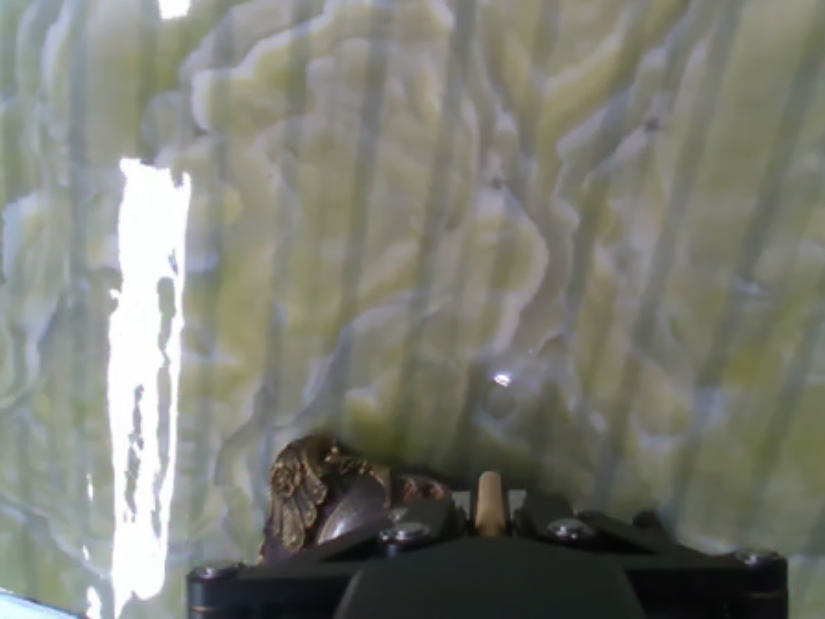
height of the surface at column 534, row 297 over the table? 0 mm
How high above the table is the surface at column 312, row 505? 49 mm
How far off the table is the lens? 404 mm
